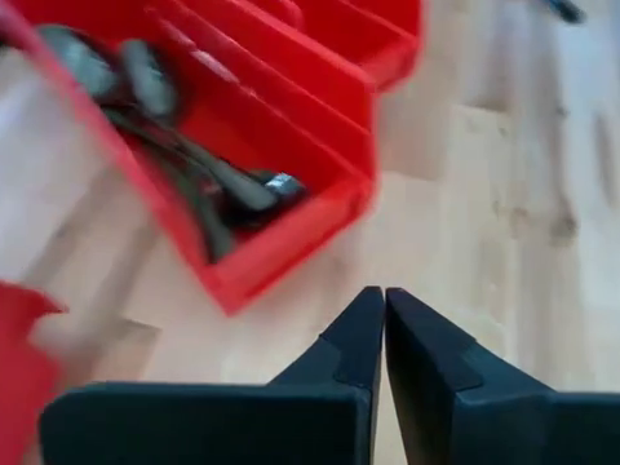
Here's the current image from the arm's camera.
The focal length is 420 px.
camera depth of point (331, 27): 0.315m.
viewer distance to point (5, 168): 0.283m.
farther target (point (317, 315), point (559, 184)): Point (559, 184).
